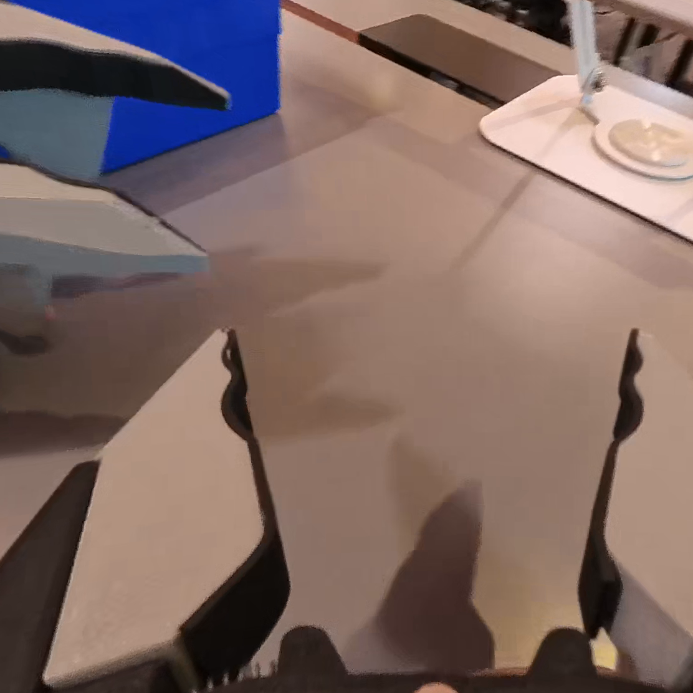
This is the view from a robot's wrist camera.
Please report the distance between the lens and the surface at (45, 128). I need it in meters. 0.205 m
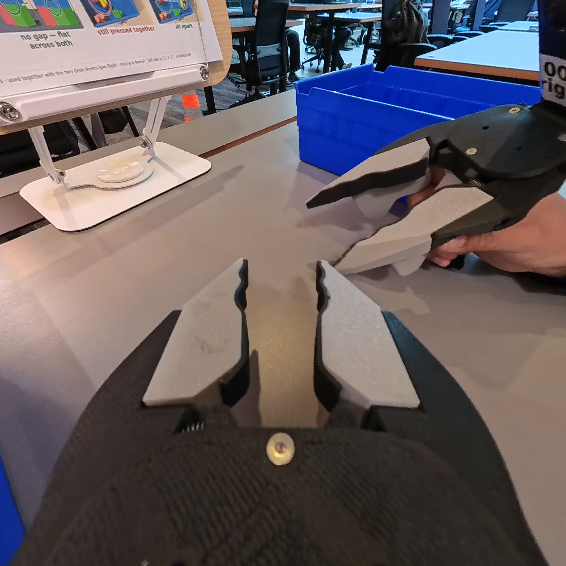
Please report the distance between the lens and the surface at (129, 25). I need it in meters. 0.222 m
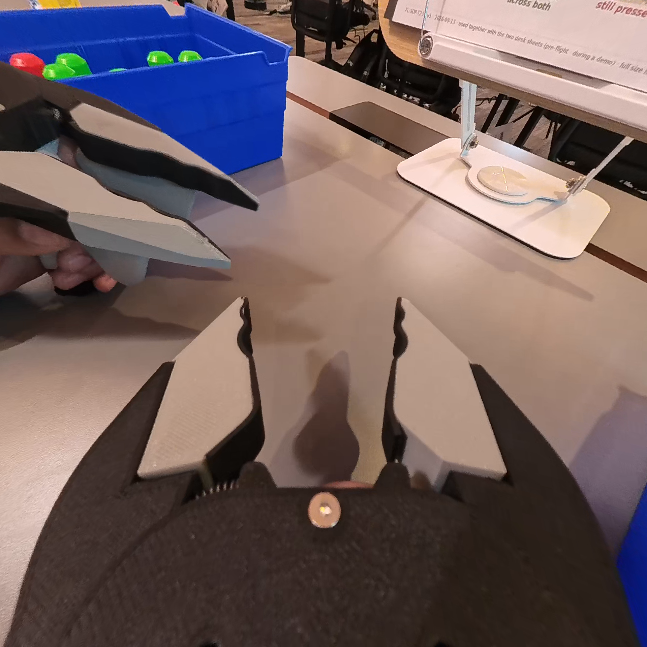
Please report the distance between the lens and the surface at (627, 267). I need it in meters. 0.275 m
